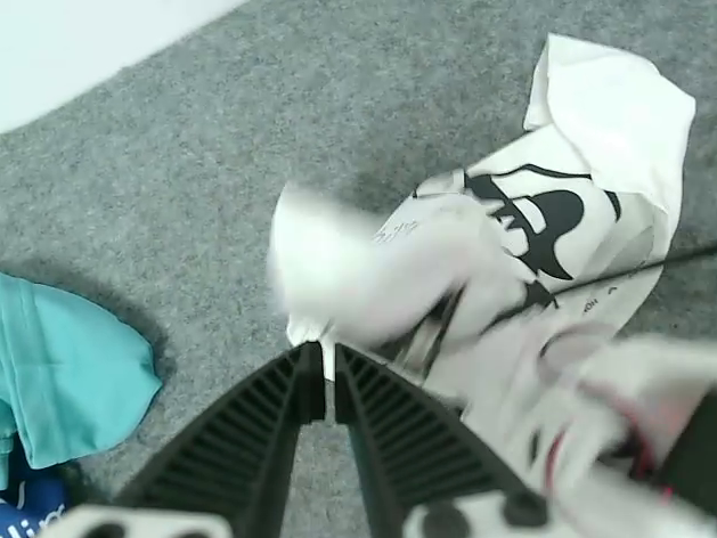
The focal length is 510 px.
Q: What's the distance from my viewpoint to the white shirt located at column 586, row 165?
A: 30.7 centimetres
Q: 10 centimetres: is the teal shirt located at column 63, row 360 farther than that from the camera?
A: Yep
Q: What distance is pixel column 586, row 84 from the camera at?
A: 31.3 centimetres
Q: What's the depth to pixel column 8, row 72?
A: 34.6 centimetres
Q: Please tell me the depth of pixel column 9, row 14 as seen from the camera.
A: 31.5 centimetres
Q: So how far away from us is pixel column 676, row 205 in this picture?
A: 28.4 centimetres
Q: In this image, is pixel column 153, row 339 over 14 centimetres away from the camera?
A: Yep
Q: So how far away from us is pixel column 263, row 317 in this picture?
A: 31.6 centimetres
